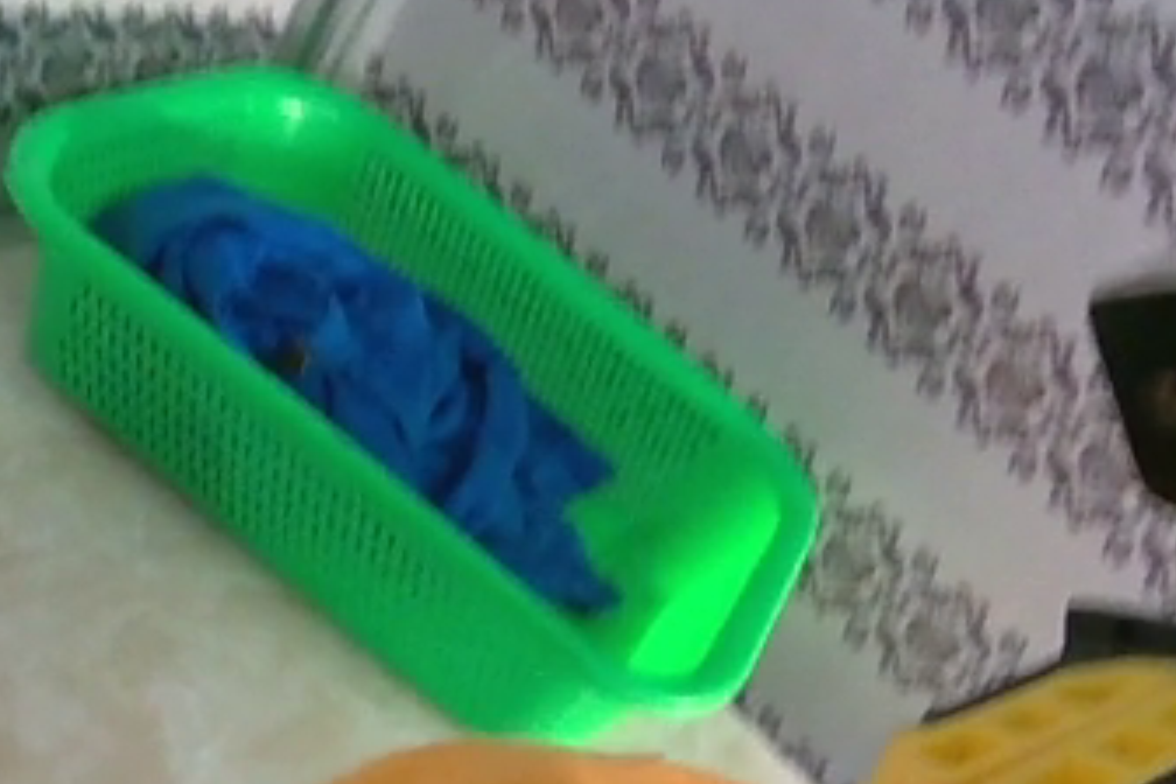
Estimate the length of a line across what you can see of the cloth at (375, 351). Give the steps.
True size ≈ 25.5 cm
Edge pixels: (169, 182), (564, 506)
Size in the image = √((564 - 169)² + (506 - 182)²) = 511 px
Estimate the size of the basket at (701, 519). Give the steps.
True size ≈ 37.5 cm
Edge pixels: (50, 108), (744, 680)
Size in the image = √((744 - 50)² + (680 - 108)²) = 899 px
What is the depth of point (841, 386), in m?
0.71
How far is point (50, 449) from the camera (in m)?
0.58
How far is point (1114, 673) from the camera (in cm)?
21.3
